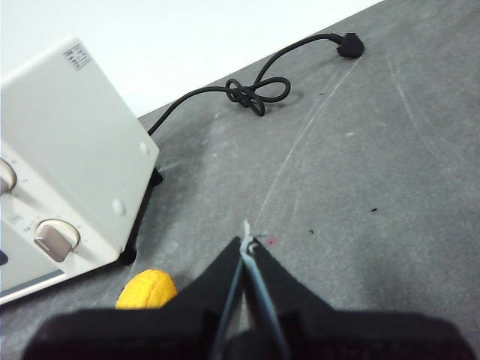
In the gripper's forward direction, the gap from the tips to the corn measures 9.7 cm.
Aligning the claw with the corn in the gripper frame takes 7.5 cm to the left and 10.2 cm down.
